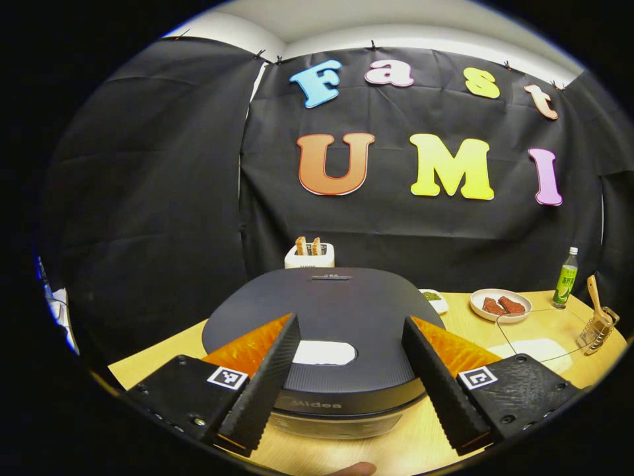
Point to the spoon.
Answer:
(594,294)

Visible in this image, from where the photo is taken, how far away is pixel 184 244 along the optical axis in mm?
666

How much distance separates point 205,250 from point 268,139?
0.57m

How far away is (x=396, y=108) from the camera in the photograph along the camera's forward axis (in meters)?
0.66

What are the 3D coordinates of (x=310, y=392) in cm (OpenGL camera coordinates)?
(-0.9, -9.3, -8.4)

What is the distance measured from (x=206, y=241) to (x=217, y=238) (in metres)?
0.05

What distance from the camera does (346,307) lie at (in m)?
0.17

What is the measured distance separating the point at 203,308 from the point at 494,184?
1276mm

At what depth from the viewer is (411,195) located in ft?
2.29

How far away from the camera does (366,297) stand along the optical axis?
0.19m

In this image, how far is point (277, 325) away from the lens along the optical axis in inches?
5.03

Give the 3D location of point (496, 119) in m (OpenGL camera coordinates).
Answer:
(0.713, 0.588, -0.496)

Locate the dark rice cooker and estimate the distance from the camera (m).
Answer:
[333, 311], 0.168 m

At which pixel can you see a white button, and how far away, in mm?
(325, 352), 117 mm

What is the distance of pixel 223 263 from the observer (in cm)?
80.7

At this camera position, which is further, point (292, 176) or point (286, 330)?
point (292, 176)

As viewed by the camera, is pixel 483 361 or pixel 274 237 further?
pixel 274 237

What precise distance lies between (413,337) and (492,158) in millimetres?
871

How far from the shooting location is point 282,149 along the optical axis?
0.80 meters

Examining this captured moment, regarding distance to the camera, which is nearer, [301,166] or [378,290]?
[378,290]
